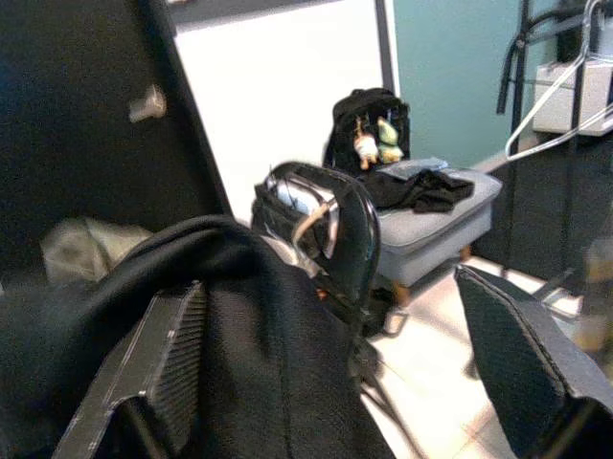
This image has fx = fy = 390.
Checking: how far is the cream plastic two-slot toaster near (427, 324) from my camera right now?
I can't spot any cream plastic two-slot toaster.

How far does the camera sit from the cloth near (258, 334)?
9.9 cm

